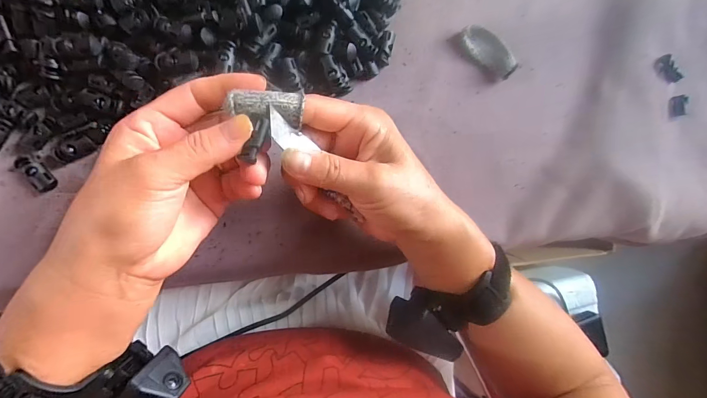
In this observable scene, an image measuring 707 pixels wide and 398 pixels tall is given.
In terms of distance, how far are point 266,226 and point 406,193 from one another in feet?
0.408

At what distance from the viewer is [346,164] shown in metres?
0.213

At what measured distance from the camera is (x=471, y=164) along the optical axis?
1.053 ft

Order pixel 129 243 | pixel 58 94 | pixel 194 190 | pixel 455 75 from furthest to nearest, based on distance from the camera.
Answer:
pixel 455 75 > pixel 58 94 > pixel 194 190 > pixel 129 243

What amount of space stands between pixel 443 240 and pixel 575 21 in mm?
260

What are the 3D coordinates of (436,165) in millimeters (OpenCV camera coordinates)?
(73, -29, 314)

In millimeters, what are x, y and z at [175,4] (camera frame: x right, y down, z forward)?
(-129, -141, 260)

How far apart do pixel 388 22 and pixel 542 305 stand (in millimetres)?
261

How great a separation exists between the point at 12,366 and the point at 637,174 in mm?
465

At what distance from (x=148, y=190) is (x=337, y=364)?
0.177 metres

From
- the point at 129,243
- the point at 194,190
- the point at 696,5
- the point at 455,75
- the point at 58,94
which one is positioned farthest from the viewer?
the point at 696,5

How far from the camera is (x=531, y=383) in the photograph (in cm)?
27.7

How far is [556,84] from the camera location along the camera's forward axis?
0.333 meters

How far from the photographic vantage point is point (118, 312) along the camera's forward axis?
0.197 metres

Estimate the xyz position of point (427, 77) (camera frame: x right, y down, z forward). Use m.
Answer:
(0.064, -0.106, 0.310)

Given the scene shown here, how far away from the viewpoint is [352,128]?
0.735 feet

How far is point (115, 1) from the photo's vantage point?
251 millimetres

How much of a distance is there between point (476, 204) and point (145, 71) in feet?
0.926

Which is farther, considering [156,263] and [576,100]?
[576,100]

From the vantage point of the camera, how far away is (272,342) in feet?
0.933

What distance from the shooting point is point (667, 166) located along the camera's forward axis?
33.3 cm

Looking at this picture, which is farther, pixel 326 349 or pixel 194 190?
pixel 326 349

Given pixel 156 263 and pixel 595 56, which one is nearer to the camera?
pixel 156 263
